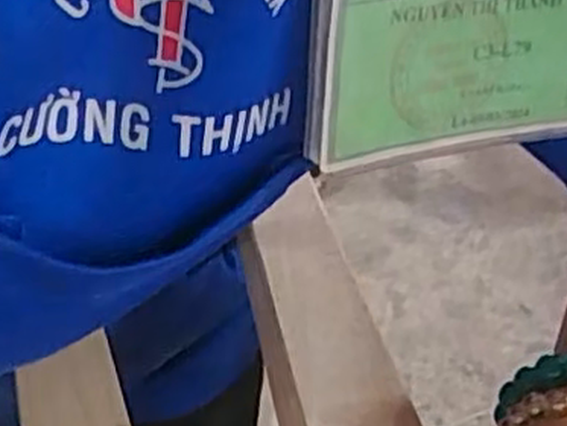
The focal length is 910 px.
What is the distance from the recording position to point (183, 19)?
0.688 ft

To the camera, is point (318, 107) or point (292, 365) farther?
point (292, 365)

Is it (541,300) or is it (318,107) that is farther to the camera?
(541,300)

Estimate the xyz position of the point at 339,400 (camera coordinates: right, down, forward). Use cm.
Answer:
(1.8, 5.8, 28.1)

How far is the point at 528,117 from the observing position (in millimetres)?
258

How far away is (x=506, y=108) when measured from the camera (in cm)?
25.3

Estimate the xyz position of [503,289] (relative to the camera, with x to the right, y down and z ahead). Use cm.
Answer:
(44.2, 15.4, 179.6)

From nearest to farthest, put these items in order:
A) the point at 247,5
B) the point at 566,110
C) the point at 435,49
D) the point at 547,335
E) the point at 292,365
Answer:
the point at 247,5 < the point at 435,49 < the point at 566,110 < the point at 292,365 < the point at 547,335

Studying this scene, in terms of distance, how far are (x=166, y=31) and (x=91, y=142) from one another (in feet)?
0.109

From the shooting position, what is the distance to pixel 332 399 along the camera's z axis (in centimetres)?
28.1

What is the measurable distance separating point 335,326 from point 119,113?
0.412 ft

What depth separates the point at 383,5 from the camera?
22.1 cm

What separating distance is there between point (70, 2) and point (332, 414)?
14.7 centimetres

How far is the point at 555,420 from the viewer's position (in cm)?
23.5

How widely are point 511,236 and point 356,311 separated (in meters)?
1.677

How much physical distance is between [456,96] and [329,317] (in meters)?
0.104

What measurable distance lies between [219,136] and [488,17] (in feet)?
0.259

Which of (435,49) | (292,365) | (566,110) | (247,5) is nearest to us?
(247,5)

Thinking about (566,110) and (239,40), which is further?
(566,110)

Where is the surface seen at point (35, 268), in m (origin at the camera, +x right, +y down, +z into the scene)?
(-0.059, 0.013, 0.218)

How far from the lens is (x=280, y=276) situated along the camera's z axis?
0.333 metres

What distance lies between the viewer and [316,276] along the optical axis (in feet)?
1.103

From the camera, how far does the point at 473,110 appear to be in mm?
249
